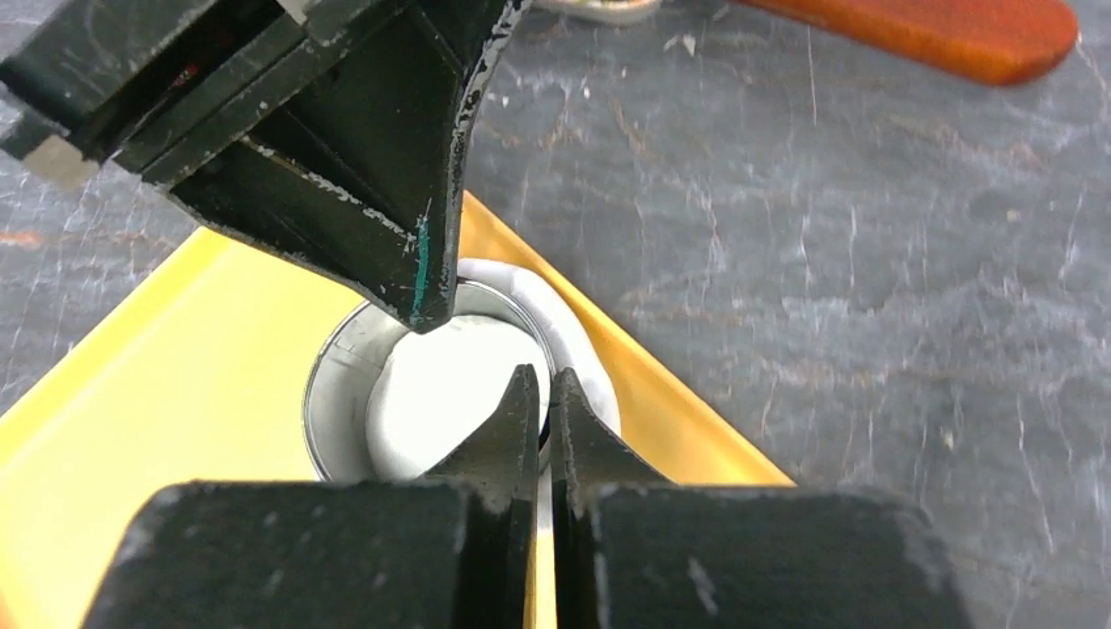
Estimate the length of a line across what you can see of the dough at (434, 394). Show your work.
Physical size ≈ 5.9 cm
Edges: (365, 427), (538, 346)
Size in the image = √((538 - 365)² + (427 - 346)²) = 191 px
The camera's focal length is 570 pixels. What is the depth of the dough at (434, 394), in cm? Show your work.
Distance = focal length · physical size / size in the image = 570 · 5.9 / 191 = 17.6 cm
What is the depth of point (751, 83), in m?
0.203
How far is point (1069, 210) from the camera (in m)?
0.177
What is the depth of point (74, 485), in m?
0.204
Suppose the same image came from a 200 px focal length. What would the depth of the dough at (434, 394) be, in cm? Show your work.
Distance = focal length · physical size / size in the image = 200 · 5.9 / 191 = 6.2 cm
